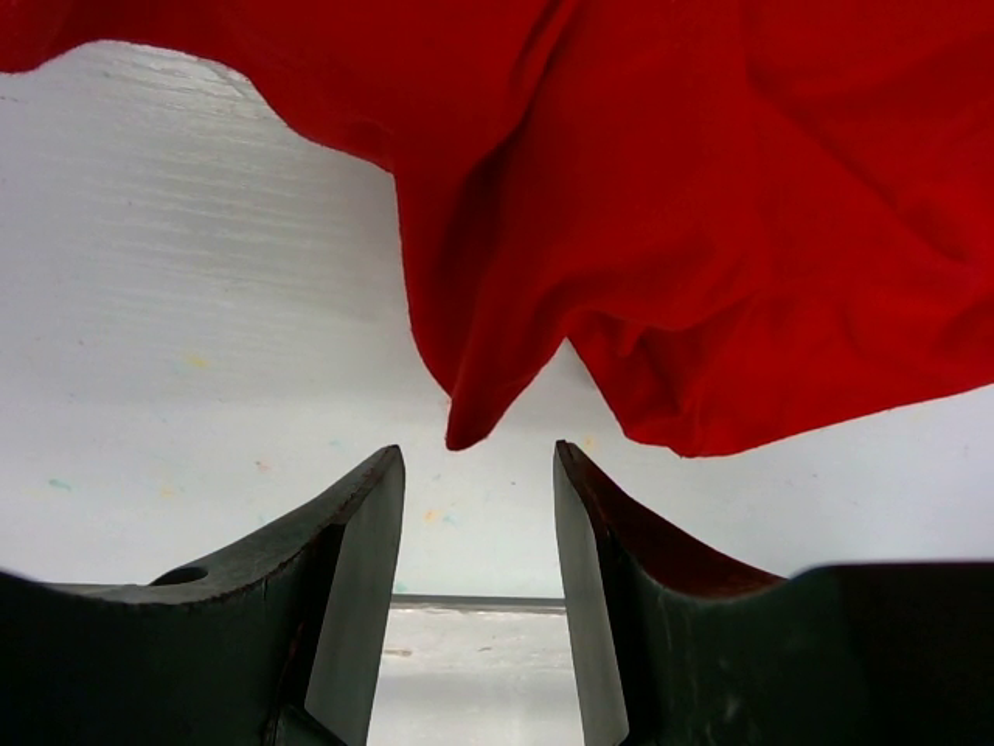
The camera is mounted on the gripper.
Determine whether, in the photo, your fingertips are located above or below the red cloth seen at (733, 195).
below
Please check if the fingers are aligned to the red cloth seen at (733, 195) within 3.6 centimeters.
no
